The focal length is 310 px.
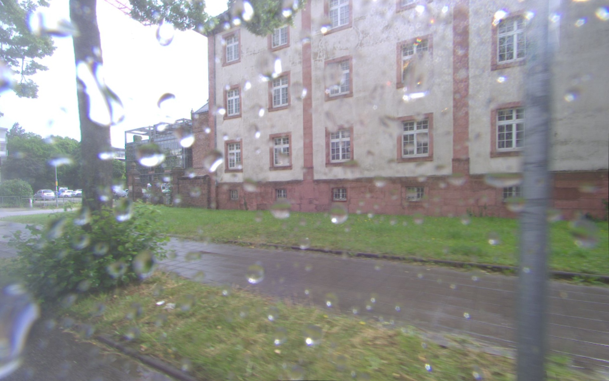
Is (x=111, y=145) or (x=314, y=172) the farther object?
(x=314, y=172)

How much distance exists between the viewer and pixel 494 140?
12.4 meters

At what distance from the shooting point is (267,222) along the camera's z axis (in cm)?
1066

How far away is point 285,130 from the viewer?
17.8 meters

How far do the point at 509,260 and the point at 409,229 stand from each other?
3.23 m

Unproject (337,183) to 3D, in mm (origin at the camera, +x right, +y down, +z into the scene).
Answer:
(1673, -642, 16104)

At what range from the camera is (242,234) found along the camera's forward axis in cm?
858

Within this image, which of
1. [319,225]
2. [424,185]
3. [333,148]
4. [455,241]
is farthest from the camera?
[333,148]

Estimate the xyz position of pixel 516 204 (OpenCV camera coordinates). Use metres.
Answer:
(8.17, 0.30, 12.05)

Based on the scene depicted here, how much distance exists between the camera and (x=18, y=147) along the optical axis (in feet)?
238

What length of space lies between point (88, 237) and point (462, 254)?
594 cm

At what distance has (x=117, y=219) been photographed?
14.7ft

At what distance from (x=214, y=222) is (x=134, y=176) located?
61.7ft

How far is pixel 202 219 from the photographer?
12.3m

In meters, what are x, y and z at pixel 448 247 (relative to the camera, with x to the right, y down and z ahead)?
(2.80, 0.96, 6.04)

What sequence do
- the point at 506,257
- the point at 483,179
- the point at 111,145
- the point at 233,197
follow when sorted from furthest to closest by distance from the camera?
the point at 233,197, the point at 483,179, the point at 506,257, the point at 111,145

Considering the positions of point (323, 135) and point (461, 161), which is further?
point (323, 135)

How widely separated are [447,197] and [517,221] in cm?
359

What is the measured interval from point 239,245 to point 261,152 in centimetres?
1179

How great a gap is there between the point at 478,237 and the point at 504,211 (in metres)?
6.42

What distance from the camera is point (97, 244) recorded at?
4.46m

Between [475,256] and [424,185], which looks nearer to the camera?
[475,256]

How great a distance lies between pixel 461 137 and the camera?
42.7 feet
